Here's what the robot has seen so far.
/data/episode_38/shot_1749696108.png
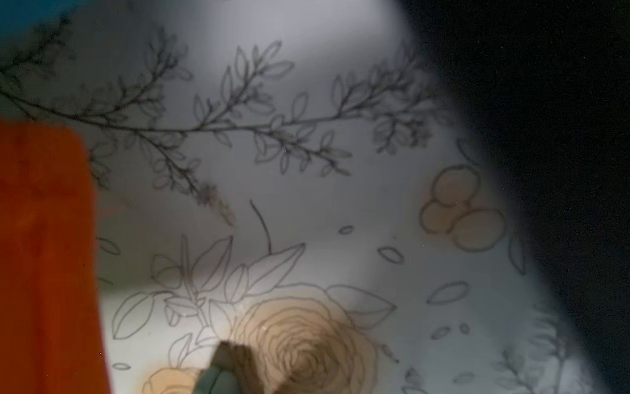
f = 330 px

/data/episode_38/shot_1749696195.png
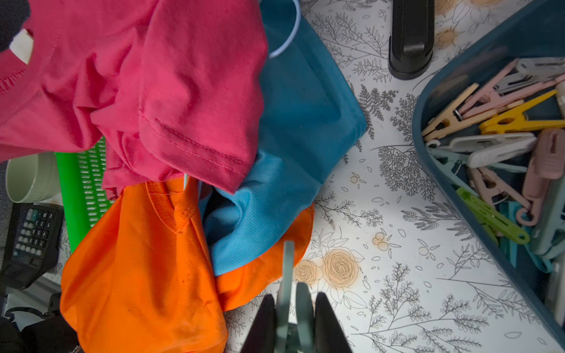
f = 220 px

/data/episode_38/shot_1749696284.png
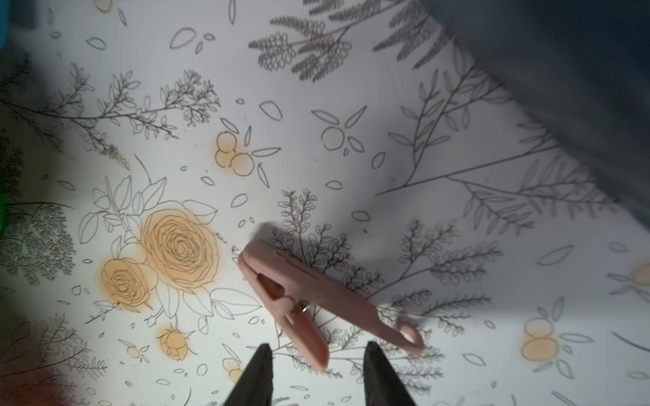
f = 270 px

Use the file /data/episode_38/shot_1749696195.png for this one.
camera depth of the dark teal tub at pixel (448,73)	15.9 cm.
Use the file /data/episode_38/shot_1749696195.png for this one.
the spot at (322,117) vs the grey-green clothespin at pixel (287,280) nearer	The grey-green clothespin at pixel (287,280).
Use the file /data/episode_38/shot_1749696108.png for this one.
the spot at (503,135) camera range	6.8 cm.
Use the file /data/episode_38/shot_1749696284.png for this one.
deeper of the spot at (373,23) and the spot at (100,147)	The spot at (100,147).
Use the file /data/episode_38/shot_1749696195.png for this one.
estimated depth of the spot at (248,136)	15.2 cm.
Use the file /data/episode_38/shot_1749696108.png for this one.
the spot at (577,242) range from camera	7.1 cm.
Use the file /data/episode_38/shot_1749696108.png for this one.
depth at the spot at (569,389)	7.8 cm.
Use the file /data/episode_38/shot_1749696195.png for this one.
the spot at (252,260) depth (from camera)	15.6 cm.
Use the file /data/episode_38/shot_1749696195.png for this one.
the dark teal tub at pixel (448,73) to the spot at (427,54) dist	5.7 cm.
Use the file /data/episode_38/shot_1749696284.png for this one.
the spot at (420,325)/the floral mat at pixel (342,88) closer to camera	The floral mat at pixel (342,88).
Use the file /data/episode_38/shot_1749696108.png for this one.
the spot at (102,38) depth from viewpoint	7.0 cm.
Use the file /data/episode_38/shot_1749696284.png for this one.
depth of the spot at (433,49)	8.3 cm.
